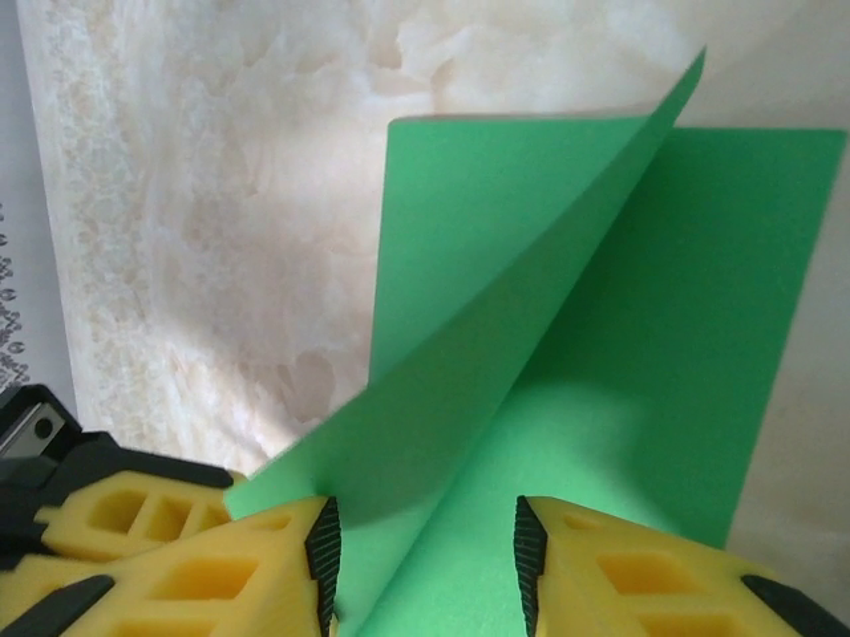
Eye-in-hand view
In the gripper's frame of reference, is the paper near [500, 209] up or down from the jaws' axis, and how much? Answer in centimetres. 4.6 up
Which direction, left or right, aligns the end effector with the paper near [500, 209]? right
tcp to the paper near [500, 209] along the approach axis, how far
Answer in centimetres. 4.3
